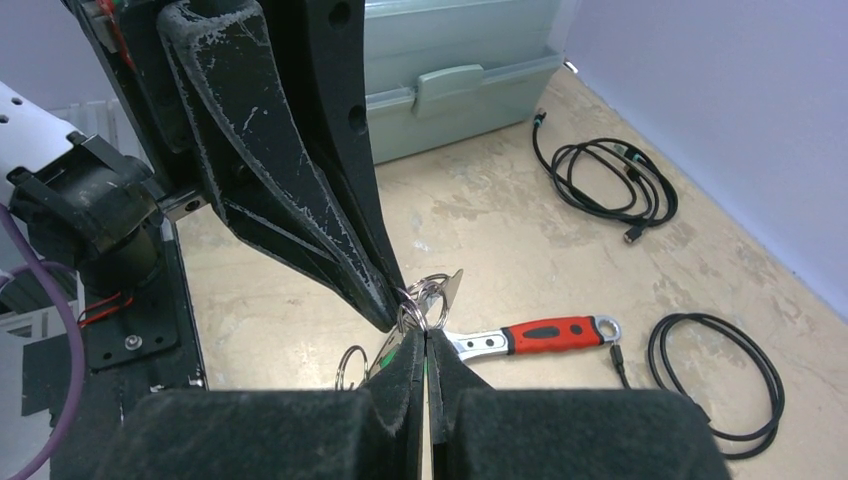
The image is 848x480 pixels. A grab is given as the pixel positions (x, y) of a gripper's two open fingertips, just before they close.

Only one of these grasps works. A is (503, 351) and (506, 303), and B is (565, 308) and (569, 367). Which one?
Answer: B

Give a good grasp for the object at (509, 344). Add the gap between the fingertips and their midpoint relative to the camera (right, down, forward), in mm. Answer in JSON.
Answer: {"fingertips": [[543, 313], [548, 365]], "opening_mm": 60, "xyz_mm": [120, 98, 458]}

